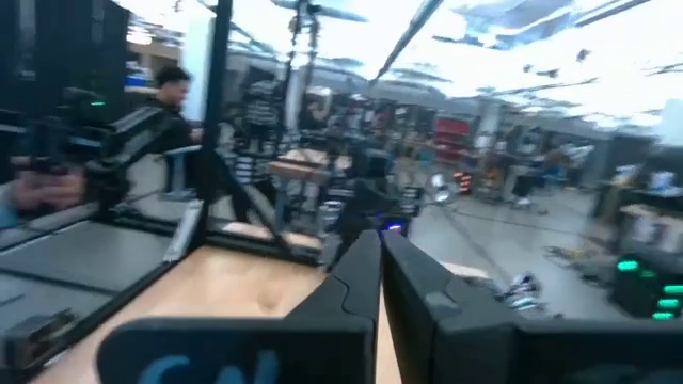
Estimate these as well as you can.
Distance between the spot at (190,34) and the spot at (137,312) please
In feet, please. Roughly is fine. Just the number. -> 12
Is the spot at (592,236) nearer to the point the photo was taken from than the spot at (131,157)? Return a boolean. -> False
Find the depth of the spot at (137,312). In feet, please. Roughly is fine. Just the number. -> 2
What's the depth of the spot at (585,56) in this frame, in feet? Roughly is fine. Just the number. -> 14
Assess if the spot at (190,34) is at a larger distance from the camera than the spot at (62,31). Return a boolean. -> True
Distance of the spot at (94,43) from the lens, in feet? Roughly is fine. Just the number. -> 8
